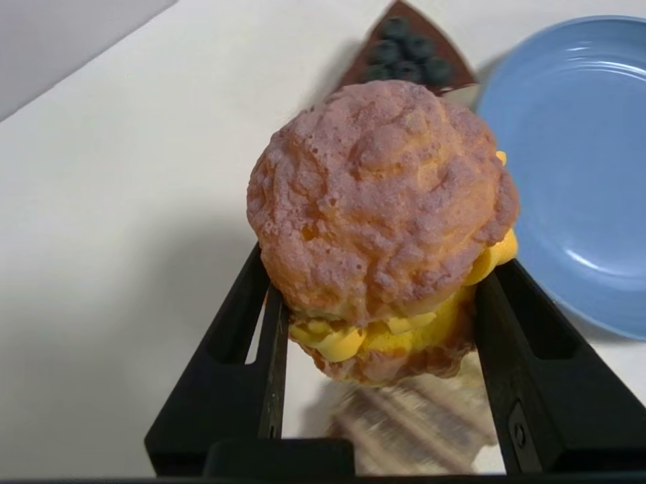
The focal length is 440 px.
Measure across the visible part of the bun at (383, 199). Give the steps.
Physical size ≈ 6.0 cm
Edge pixels: (261, 252), (495, 152)
Apparent size = √((495 − 261)² + (252 − 152)²) = 254 px
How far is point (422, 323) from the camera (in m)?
0.107
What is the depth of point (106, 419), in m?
0.223
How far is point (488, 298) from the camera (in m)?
0.104
